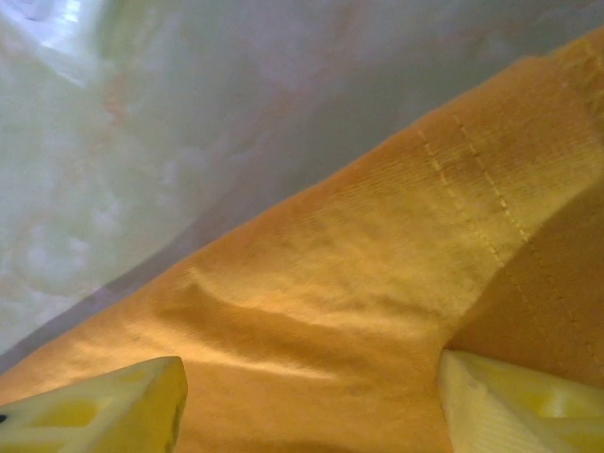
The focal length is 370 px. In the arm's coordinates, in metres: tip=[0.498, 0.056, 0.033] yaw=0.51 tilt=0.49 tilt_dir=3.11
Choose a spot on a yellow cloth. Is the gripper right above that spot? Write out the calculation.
Yellow cloth: pixel (359, 284)
Spot straight below the gripper: (322, 357)
Error right in the picture ~ 0.010 m
Error up in the picture ~ 0.023 m
Picture right, in the arm's axes = (cos(yaw), sin(yaw)) = (cos(0.51), sin(0.51)) = (0.873, 0.488)
Picture up, in the arm's axes = (-sin(yaw), cos(yaw)) = (-0.488, 0.873)
Move = error right * picture right + error up * picture up = 0.010 * (0.873, 0.488) + 0.023 * (-0.488, 0.873) = (-0.002, 0.025) m
Target = tip + move = (0.498, 0.056) + (-0.002, 0.025) = (0.496, 0.081) m
Length of the move = sqrt((-0.002)**2 + 0.025**2) = 0.025 m
Lined up (within 0.02 m)? 0.025 >= 0.02, so no
